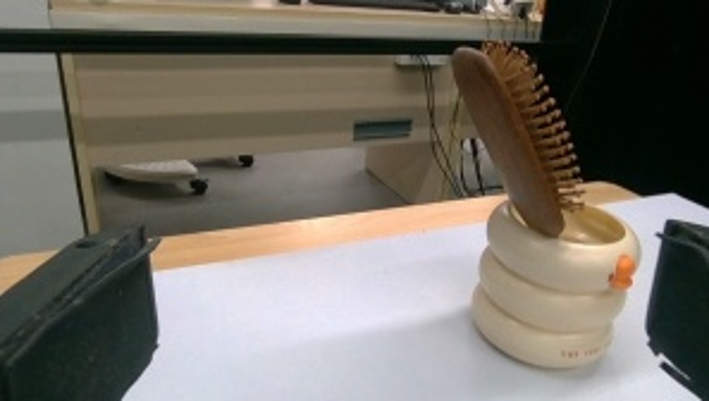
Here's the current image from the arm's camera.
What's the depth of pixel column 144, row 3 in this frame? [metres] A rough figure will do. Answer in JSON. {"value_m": 1.26}
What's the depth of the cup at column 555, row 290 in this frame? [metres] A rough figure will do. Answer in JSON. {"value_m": 0.34}
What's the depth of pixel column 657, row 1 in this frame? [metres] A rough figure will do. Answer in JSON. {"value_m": 1.43}
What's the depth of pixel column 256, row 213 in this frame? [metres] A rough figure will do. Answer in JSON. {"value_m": 1.91}
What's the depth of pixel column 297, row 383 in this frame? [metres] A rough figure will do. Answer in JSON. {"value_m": 0.33}
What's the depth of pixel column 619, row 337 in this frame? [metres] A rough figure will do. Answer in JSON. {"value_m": 0.41}
